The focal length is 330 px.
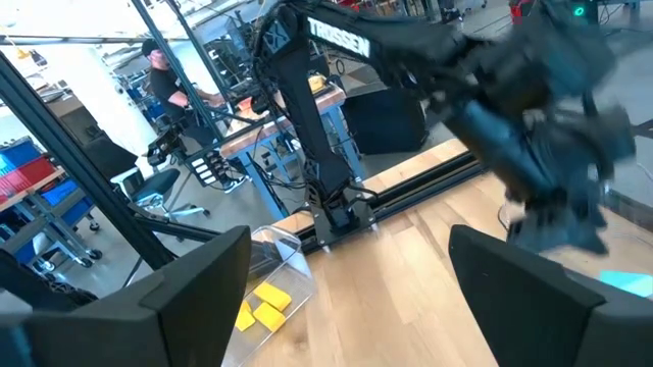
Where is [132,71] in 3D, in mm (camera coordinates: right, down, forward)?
(-2557, -1456, 4354)

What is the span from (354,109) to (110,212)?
224.6 cm

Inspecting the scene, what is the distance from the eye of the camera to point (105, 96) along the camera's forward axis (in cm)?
402.5

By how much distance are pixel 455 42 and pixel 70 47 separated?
4.79 m

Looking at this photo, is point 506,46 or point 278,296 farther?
point 278,296

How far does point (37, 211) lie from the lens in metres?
3.21

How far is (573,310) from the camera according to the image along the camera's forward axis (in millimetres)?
59

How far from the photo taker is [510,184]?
1.054 feet

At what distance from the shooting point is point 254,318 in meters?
0.59

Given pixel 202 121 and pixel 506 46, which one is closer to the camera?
pixel 506 46

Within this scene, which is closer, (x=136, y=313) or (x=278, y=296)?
(x=136, y=313)

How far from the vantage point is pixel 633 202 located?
0.44 meters

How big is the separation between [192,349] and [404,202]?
0.64m

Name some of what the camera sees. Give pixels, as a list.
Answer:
- person (169, 82)

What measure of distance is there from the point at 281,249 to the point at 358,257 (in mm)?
151

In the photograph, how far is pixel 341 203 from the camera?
0.67 meters

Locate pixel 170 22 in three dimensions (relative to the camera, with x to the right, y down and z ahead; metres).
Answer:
(-1.340, -1.381, 2.856)

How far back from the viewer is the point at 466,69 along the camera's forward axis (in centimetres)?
29.6
